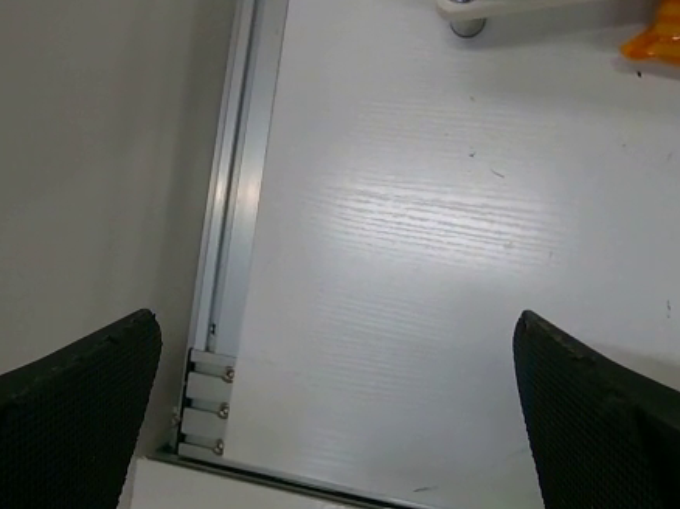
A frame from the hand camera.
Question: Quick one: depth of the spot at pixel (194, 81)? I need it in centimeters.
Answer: 49.5

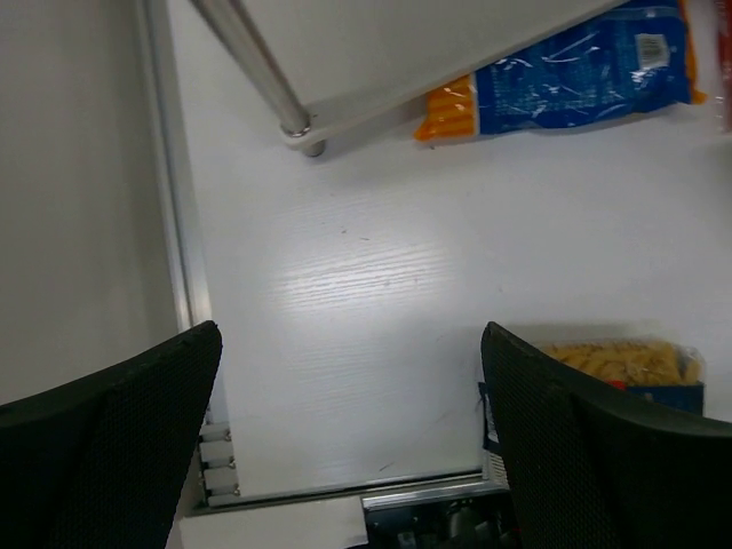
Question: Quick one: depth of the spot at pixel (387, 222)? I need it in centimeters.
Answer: 46.7

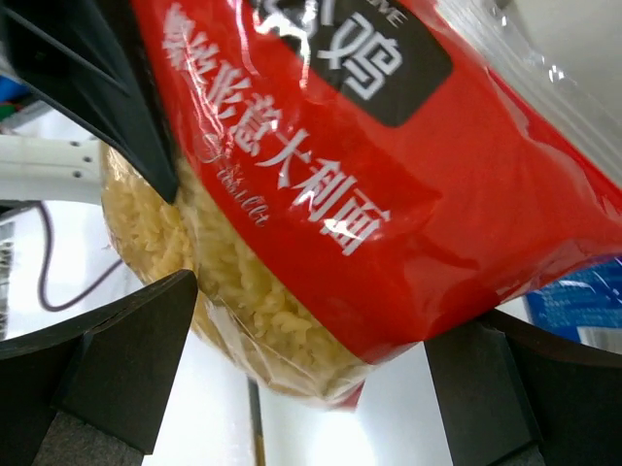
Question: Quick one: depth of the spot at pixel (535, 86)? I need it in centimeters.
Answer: 34.2

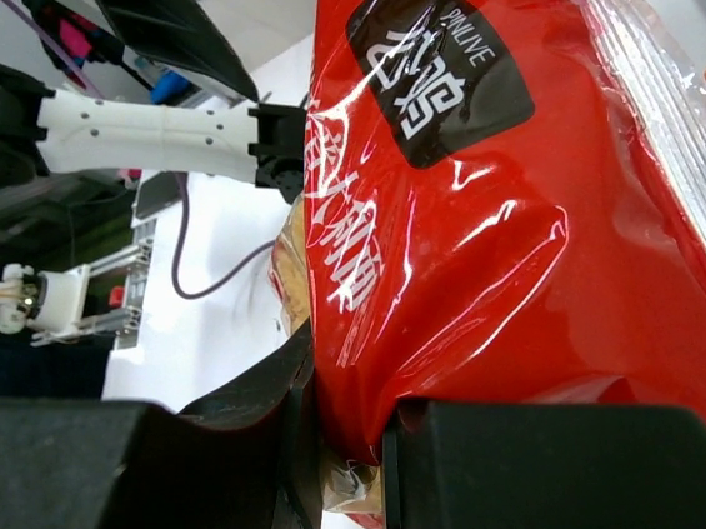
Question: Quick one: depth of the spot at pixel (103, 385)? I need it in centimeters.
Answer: 91.8

